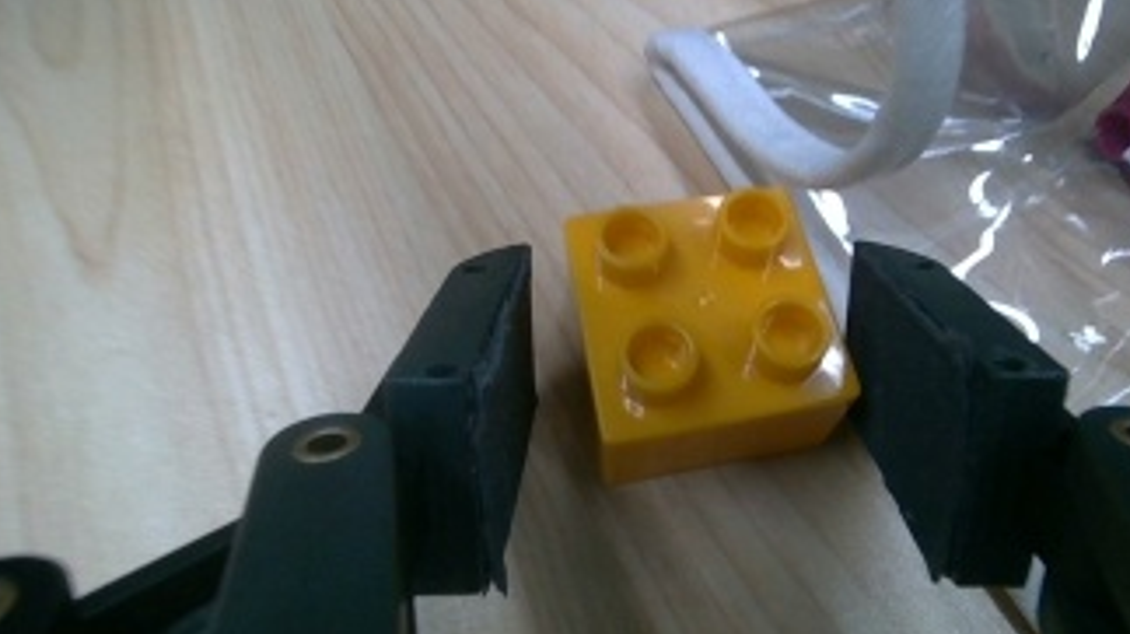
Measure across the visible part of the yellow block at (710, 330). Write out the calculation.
Actual size ≈ 2.9 cm
Edge pixels: (587, 350), (832, 312)
Apparent size = √((832 - 587)² + (350 - 312)²) = 248 px
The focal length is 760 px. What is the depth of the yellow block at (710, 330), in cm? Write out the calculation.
Distance = focal length · actual size / apparent size = 760 · 2.9 / 248 = 8.9 cm
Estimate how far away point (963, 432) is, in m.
0.068
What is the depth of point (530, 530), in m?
0.099
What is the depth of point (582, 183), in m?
0.128
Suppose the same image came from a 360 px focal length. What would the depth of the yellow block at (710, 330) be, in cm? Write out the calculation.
Distance = focal length · actual size / apparent size = 360 · 2.9 / 248 = 4.2 cm
